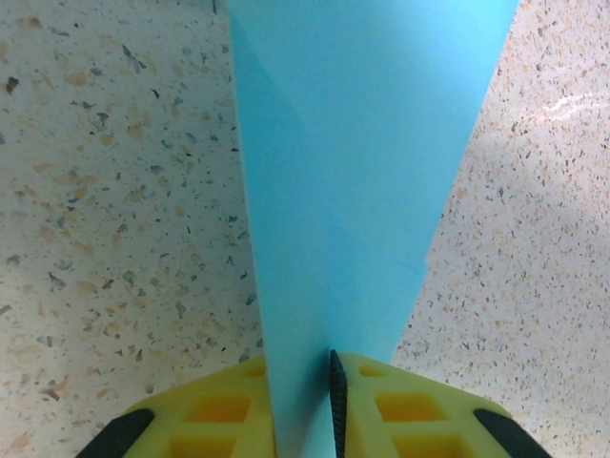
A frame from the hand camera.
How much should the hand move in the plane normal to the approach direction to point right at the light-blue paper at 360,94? Right by 1.5 cm, up by 6.0 cm.
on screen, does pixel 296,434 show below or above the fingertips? Below.
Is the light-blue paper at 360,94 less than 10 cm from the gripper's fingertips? Yes.
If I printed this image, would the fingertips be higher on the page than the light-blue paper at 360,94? No.
